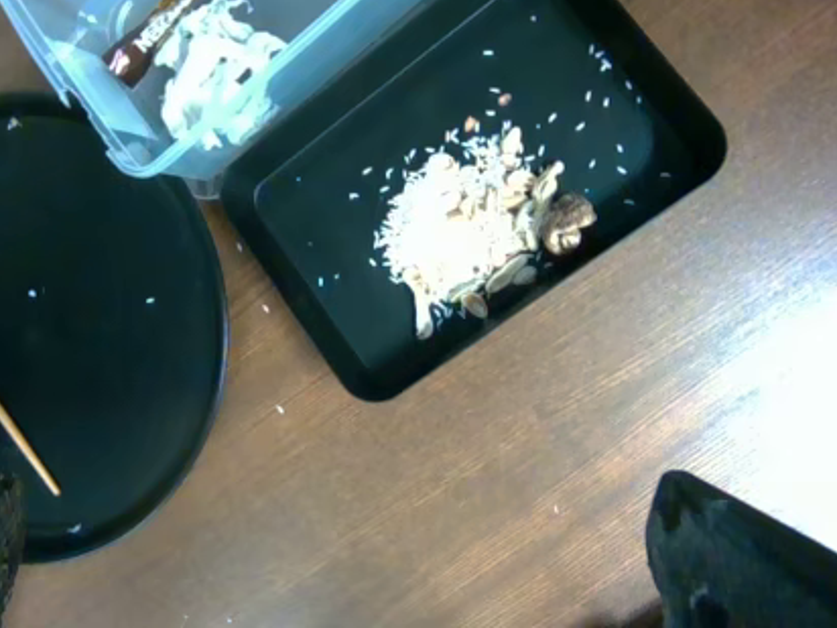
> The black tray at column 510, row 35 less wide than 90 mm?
Nope.
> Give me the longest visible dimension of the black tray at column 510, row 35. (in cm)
I'd put the black tray at column 510, row 35 at 28.0 cm.
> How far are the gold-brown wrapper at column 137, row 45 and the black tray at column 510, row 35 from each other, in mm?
256 mm
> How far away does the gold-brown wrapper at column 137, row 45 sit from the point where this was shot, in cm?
45.9 cm, roughly.
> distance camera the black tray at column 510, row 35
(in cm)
Approximately 43.6 cm.
